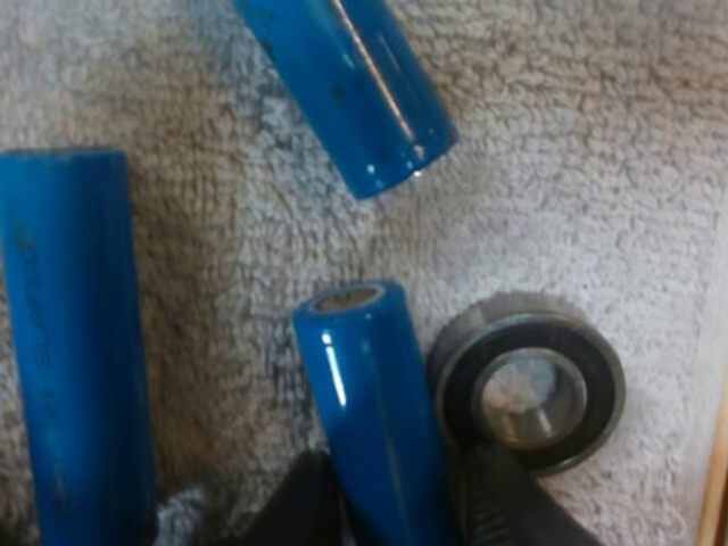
**Question:** In this image, is the point at (49, 346) over 7 cm away from the camera?
**Answer:** Yes.

**Question:** In this image, is the point at (51, 438) over 17 cm away from the camera?
**Answer:** No.

**Question:** I need the actual distance from the point at (49, 346) to the point at (609, 230), not the on-screen one. Tell me briefly.
**Answer:** About 8.6 cm.

**Question:** Straight-line distance, the point at (613, 248) to the point at (115, 404)? Tell me briefly.
**Answer:** About 8.1 cm, straight-line.

**Question:** How far away does the point at (613, 248) sit from the point where this was shot? Tell me briefly.
**Answer:** The depth is 11.3 cm.

